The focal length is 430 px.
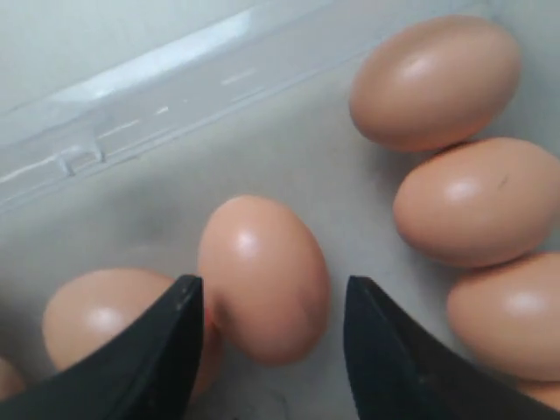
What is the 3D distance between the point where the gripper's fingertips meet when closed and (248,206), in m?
0.034

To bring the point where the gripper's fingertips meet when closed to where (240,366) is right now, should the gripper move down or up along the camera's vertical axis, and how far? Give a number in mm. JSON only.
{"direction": "down", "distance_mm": 39}

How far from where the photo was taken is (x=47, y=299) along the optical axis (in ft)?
0.570

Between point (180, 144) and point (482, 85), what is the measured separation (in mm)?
113

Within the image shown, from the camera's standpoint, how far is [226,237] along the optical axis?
0.435 feet

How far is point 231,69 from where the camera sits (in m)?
0.179

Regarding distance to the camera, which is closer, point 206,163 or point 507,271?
point 507,271

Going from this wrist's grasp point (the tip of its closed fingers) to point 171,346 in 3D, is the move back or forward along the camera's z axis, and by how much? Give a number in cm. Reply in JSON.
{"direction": "back", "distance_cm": 3.3}

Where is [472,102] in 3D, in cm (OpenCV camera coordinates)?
(5.8, -2.7, 13.1)

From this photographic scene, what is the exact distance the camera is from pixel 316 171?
0.180 meters

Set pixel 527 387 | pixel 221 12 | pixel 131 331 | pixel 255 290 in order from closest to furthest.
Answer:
1. pixel 131 331
2. pixel 255 290
3. pixel 527 387
4. pixel 221 12

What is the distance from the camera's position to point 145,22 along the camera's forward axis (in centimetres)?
18.0

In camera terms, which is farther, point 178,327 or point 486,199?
point 486,199

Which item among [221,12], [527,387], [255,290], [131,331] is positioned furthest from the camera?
[221,12]

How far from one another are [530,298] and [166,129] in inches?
5.67

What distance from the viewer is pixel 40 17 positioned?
0.179m

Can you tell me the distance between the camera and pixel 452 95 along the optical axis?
12.9cm

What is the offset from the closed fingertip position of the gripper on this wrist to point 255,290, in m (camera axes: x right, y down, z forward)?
(-0.006, -0.003, 0.005)

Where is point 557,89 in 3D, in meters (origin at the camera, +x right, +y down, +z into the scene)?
(0.120, -0.044, 0.187)

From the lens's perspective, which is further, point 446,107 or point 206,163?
point 206,163

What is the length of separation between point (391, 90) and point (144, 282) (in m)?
0.096

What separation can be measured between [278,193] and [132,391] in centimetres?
11.9

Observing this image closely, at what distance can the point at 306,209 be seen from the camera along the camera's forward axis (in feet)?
0.586

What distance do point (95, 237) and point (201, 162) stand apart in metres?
0.052

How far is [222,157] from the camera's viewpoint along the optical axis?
17.8 cm

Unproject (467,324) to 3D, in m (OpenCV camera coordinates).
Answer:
(0.064, 0.045, 0.147)

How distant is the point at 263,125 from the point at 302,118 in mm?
16
